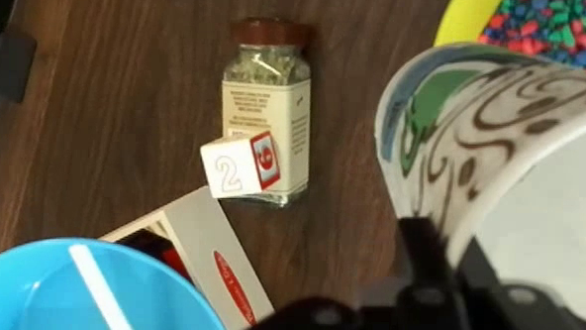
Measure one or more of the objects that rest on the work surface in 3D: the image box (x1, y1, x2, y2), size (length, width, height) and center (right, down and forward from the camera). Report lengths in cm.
- glass spice jar: [222, 18, 312, 206]; [10.3, 4.5, 4.5]; [-1.1, -3.4, 43.3] cm

